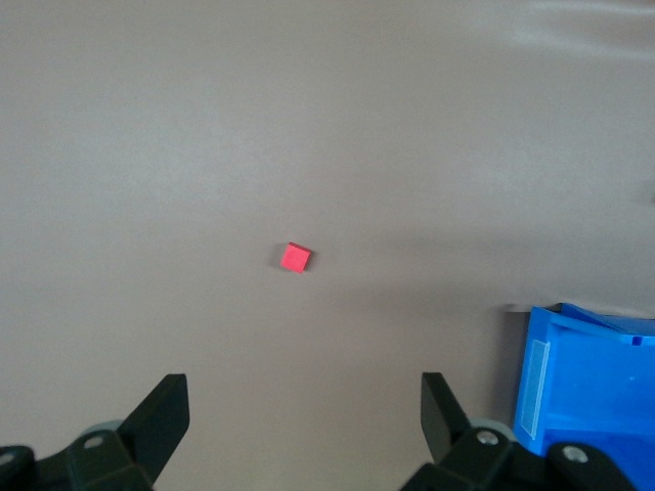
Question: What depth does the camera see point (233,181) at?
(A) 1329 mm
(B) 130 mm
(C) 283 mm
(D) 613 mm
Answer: D

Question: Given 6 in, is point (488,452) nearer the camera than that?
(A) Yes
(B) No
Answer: A

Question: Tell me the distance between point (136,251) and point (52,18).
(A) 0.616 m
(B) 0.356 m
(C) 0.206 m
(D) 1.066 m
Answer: B

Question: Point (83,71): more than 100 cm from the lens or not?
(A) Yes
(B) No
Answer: B

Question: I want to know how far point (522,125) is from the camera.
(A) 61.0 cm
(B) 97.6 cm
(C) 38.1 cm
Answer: A

